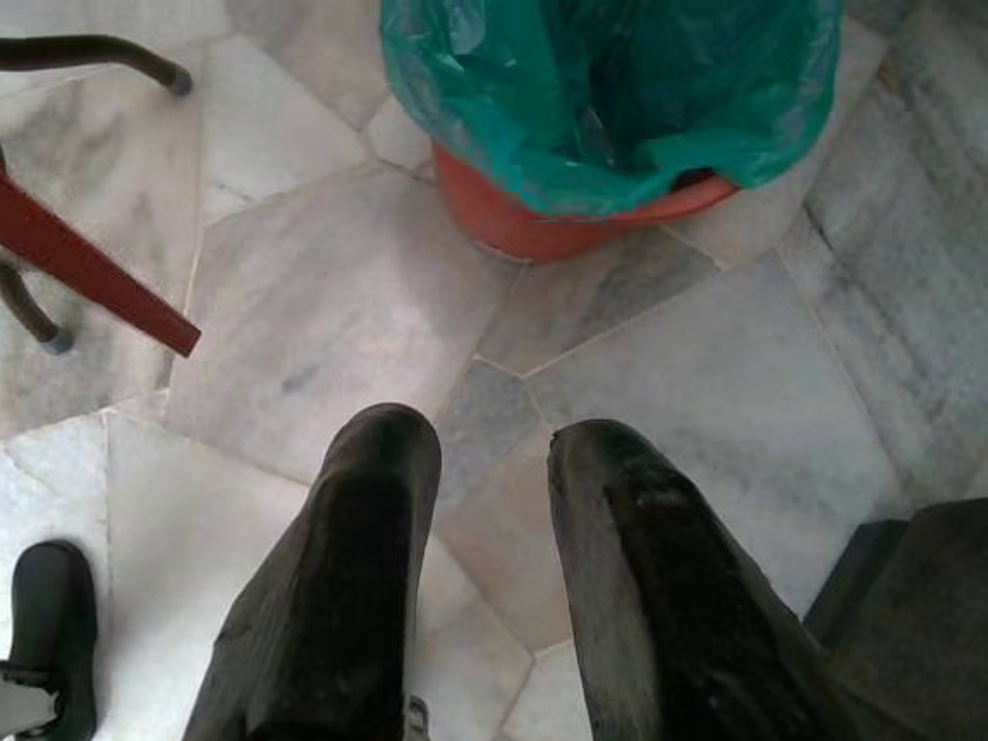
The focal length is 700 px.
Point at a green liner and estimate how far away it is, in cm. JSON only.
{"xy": [610, 88], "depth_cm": 62.1}
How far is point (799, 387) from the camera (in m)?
0.676
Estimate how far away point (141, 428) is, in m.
0.645
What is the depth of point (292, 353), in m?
0.656
